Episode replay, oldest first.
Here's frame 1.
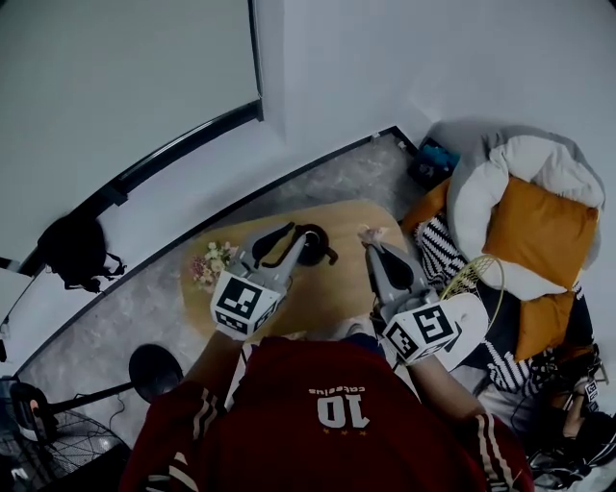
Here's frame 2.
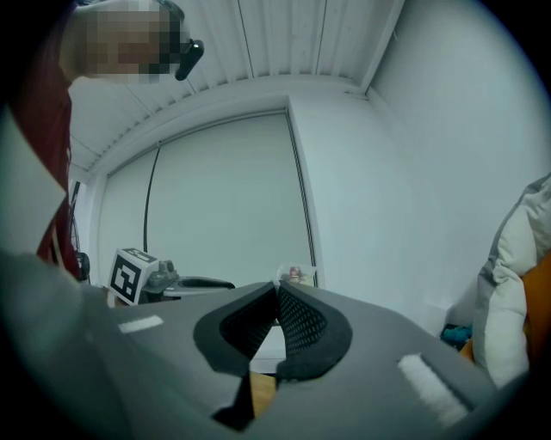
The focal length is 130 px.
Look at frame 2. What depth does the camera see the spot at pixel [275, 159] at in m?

1.177 metres

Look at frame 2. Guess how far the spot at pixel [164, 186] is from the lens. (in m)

1.227 metres

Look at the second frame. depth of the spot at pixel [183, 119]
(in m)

1.183 metres

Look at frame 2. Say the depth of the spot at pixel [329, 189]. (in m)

0.860 metres

